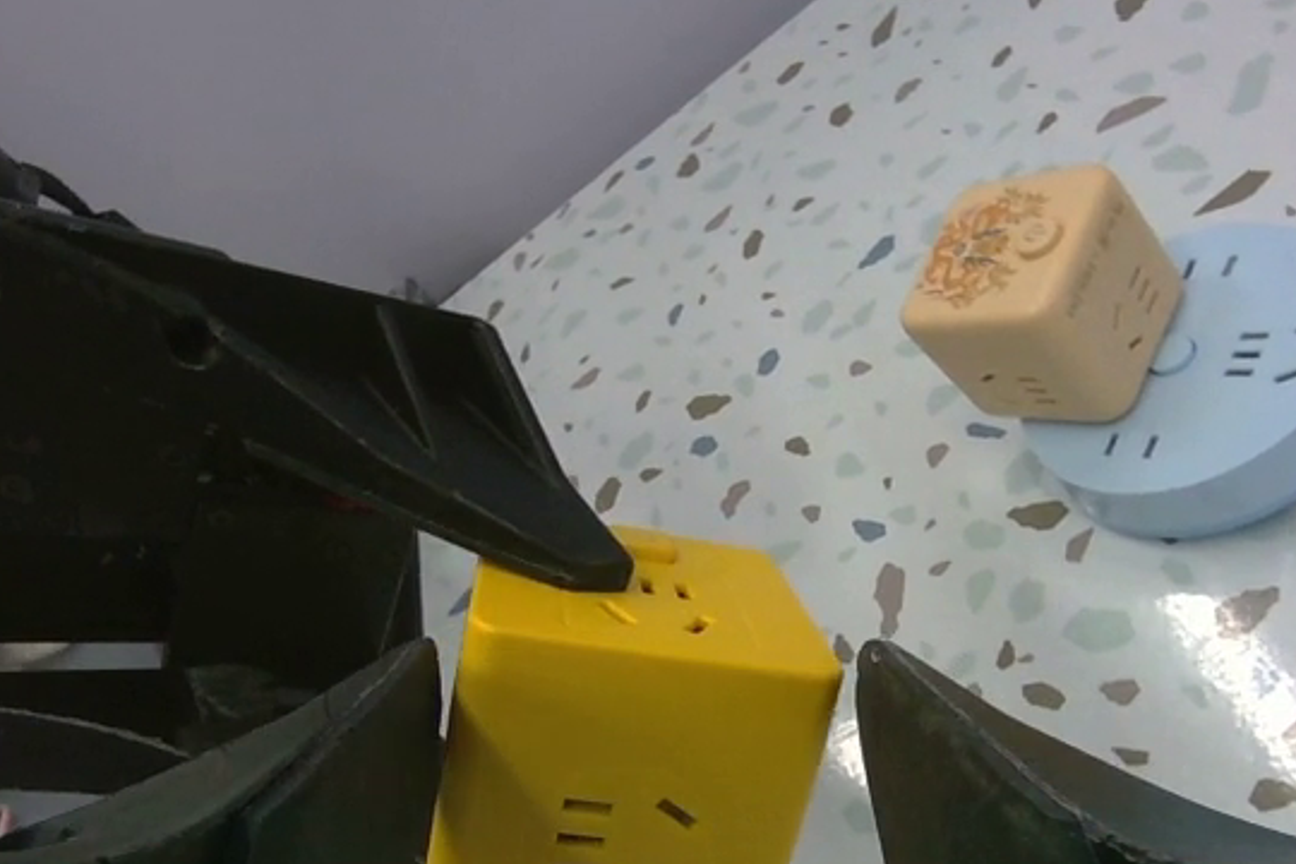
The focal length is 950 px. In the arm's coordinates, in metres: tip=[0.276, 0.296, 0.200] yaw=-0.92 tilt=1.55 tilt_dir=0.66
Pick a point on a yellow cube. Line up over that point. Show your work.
Yellow cube: pixel (639, 733)
Spot straight below the gripper: (646, 663)
Offset right in the picture ≈ -0.001 m
Offset up in the picture ≈ -0.012 m
Picture right, in the arm's axes = (cos(yaw), sin(yaw)) = (cos(-0.92), sin(-0.92)) = (0.606, -0.796)
Picture up, in the arm's axes = (-sin(yaw), cos(yaw)) = (0.796, 0.606)
Move = offset right · picture right + offset up · picture up = -0.001 · (0.606, -0.796) + (-0.012) · (0.796, 0.606) = (-0.010, -0.006) m
New position = tip + move = (0.276, 0.296) + (-0.010, -0.006) = (0.266, 0.290) m
Length of the move = √((-0.010)² + (-0.006)²) = 0.012 m
Lined up already (within 0.02 m)? 0.012 < 0.02, so yes
